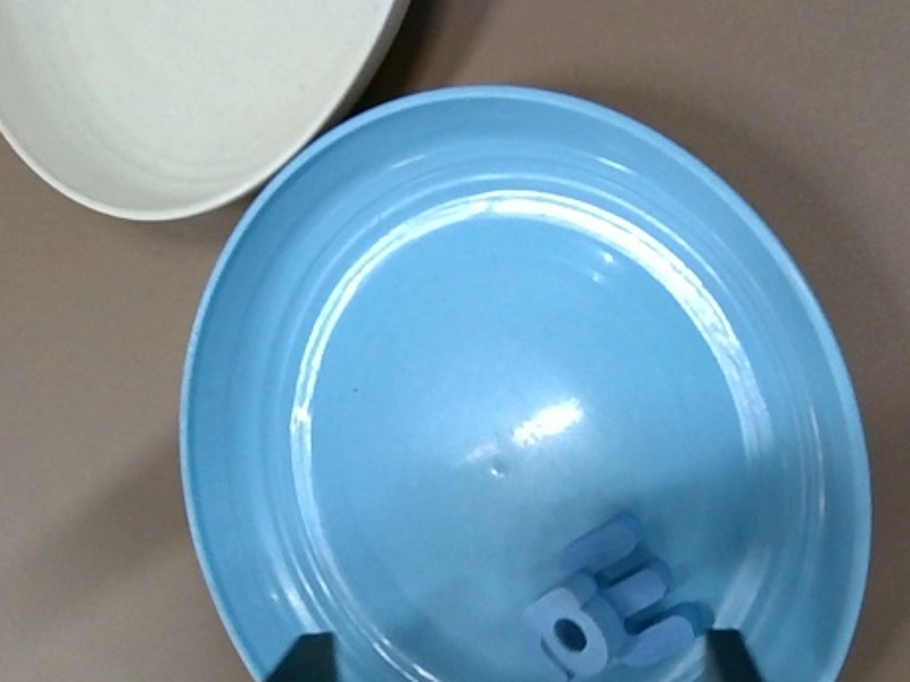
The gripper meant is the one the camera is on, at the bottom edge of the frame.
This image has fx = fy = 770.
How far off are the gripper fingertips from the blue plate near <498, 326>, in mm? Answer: 90 millimeters
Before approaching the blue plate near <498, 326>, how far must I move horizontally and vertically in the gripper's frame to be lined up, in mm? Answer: left 9 millimeters; up 67 millimeters
